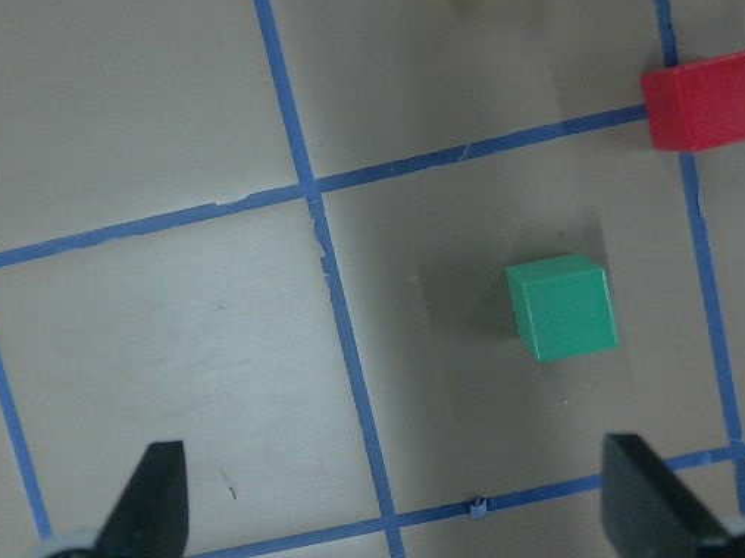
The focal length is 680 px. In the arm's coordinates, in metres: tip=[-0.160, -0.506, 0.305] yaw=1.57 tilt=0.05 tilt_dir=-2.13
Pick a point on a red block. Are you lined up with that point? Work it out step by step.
Red block: pixel (708, 103)
Spot straight below the gripper: (374, 258)
Error right in the image ~ 0.193 m
Error up in the image ~ 0.098 m
Image right, in the arm's axes = (cos(yaw), sin(yaw)) = (cos(1.57), sin(1.57)) = (0.001, 1.000)
Image up, in the arm's axes = (-sin(yaw), cos(yaw)) = (-1.000, 0.001)
Move = error right * image right + error up * image up = 0.193 * (0.001, 1.000) + 0.098 * (-1.000, 0.001) = (-0.098, 0.193) m
New position = tip + move = (-0.160, -0.506) + (-0.098, 0.193) = (-0.258, -0.313) m
Length of the move = sqrt((-0.098)**2 + 0.193**2) = 0.216 m
Lined up (within 0.02 m)? 0.216 >= 0.02, so no
